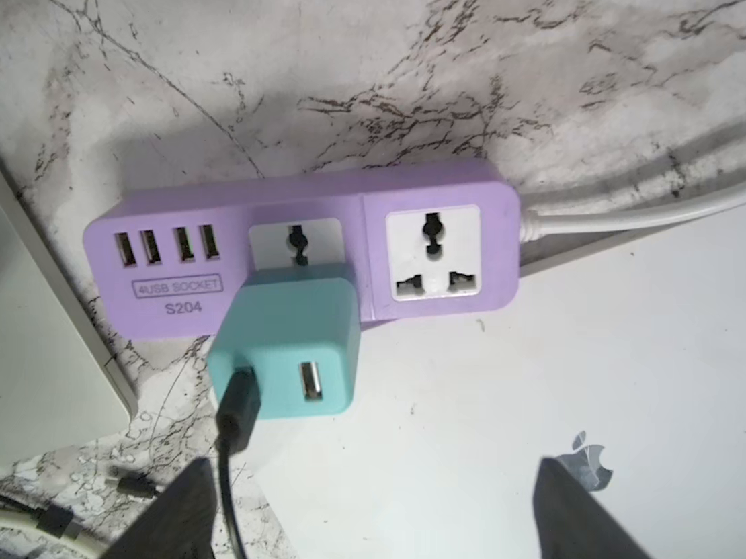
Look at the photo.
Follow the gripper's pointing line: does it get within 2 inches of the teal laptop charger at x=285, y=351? yep
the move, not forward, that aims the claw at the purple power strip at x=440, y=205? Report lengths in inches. 0.8 to the right, 1.0 up
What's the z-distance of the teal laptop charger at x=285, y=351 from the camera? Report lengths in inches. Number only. 5.0
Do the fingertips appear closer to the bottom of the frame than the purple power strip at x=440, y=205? yep
